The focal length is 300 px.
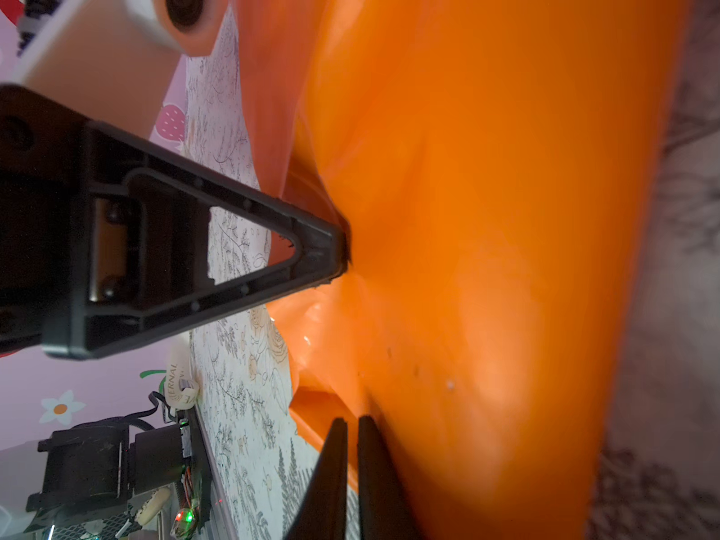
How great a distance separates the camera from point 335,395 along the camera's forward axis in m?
0.117

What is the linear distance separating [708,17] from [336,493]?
9.7 centimetres

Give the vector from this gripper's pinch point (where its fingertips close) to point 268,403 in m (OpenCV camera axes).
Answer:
(-0.053, 0.028, 0.091)

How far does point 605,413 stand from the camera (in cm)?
5.2

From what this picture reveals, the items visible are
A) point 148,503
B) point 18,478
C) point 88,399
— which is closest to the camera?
point 18,478

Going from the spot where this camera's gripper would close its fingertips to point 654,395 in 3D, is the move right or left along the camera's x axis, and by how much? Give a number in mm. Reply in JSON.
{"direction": "right", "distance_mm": 48}

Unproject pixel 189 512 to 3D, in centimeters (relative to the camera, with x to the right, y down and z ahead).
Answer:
(-18.2, 24.1, 32.2)

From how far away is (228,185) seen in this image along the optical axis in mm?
83

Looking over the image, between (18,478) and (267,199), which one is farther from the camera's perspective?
(18,478)

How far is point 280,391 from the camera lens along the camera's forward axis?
0.169 meters

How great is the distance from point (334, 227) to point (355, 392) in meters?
0.053

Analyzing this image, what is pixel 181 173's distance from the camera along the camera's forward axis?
0.084 m

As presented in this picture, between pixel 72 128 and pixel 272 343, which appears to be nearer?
pixel 72 128

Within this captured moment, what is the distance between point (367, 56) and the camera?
66mm

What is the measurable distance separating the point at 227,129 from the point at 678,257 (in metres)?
0.307

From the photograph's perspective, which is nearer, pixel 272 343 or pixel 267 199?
pixel 267 199

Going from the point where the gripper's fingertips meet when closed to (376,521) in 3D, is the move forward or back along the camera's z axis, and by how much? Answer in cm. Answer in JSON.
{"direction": "back", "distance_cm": 3.5}

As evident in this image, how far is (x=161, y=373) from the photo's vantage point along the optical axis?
25.50 inches

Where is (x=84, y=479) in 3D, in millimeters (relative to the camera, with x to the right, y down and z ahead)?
(-276, 196, 299)

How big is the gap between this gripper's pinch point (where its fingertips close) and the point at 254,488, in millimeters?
161

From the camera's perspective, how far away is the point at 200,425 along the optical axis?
1.255 feet

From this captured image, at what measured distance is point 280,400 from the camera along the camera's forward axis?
171 millimetres

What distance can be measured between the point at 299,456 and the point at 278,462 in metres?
0.032

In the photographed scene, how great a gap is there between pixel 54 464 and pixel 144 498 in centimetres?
9.9

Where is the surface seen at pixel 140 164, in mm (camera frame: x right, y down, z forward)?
(-60, -27, 81)

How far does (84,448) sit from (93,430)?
24mm

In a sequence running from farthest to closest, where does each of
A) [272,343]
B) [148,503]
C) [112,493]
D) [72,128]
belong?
[148,503] > [112,493] > [272,343] > [72,128]
